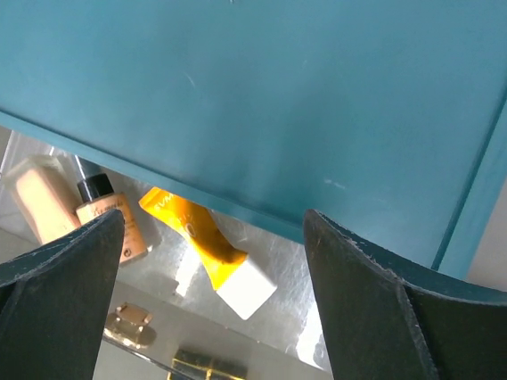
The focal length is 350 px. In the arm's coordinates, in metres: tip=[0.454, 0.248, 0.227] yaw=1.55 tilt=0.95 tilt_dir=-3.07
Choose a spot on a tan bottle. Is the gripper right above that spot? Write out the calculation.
Tan bottle: at (100, 197)
Where the gripper would land: (225, 211)
Offset right in the image ≈ -0.096 m
Offset up in the image ≈ 0.007 m
Image right, in the arm's axes = (cos(yaw), sin(yaw)) = (cos(1.55), sin(1.55)) = (0.021, 1.000)
Image up, in the arm's axes = (-sin(yaw), cos(yaw)) = (-1.000, 0.021)
Move = offset right * image right + offset up * image up = -0.096 * (0.021, 1.000) + 0.007 * (-1.000, 0.021) = (-0.009, -0.096) m
New position = tip + move = (0.454, 0.248) + (-0.009, -0.096) = (0.445, 0.152) m
Distance to move = sqrt((-0.009)^2 + (-0.096)^2) = 0.096 m
Lined up (within 0.02 m)? 0.096 >= 0.02, so no
